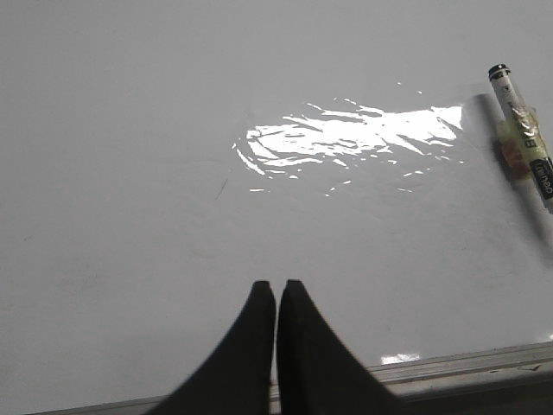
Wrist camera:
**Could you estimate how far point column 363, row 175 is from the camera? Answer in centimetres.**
31 cm or so.

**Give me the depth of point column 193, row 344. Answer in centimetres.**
About 26 cm from the camera.

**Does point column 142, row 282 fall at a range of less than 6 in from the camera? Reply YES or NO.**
NO.

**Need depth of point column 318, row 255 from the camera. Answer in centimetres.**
Looks like 28 cm.

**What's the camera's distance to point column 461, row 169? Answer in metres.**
0.31 m or so.

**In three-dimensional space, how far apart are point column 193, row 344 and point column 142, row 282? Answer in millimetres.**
Just about 50 mm.

